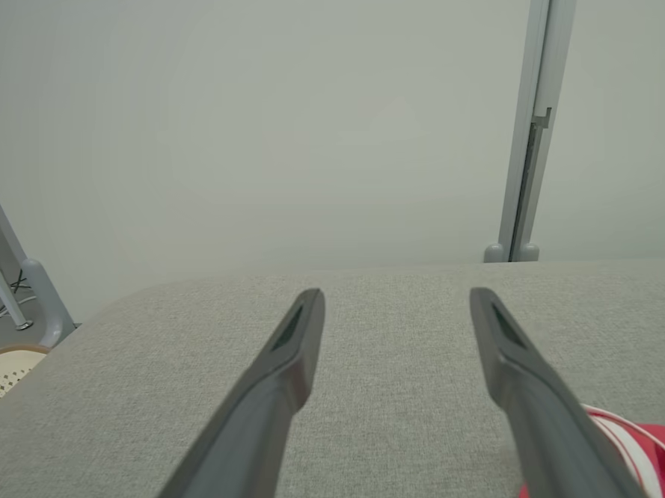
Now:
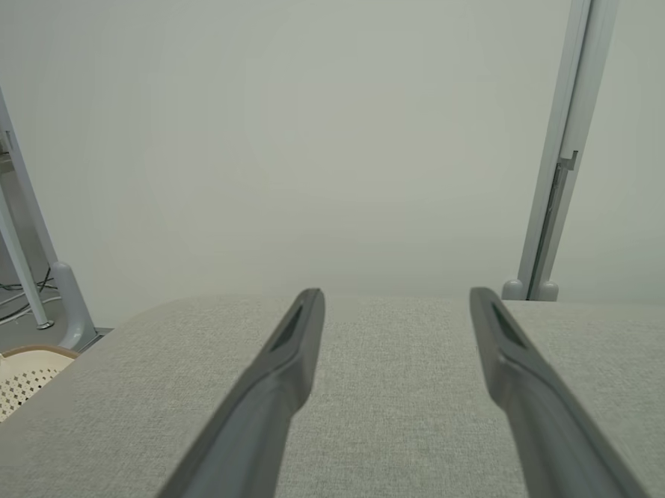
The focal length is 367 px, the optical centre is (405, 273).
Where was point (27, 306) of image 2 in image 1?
[3, 308]
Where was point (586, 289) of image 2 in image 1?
[567, 249]
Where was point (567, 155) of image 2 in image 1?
[541, 112]
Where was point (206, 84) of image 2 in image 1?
[159, 60]
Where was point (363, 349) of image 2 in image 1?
[340, 321]
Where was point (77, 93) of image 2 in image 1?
[24, 80]
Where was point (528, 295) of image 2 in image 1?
[509, 257]
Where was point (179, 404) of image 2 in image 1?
[152, 389]
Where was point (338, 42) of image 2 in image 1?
[295, 4]
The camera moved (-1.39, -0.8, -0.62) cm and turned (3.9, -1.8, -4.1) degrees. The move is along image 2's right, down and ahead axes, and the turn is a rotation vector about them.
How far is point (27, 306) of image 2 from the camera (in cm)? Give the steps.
In image 1: (3, 308)
Lens distortion: too large to triangulate
Estimated depth ≈ 106.5 cm
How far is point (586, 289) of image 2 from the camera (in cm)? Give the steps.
In image 1: (567, 249)
Lens distortion: small
With the camera's turn undone = (567, 249) rotated by (-3.9, 1.8, 4.1) degrees = (581, 286)
Shift in x = 581 - 586 = -5 px, too small to triangulate
Estimated depth ≈ 78.2 cm
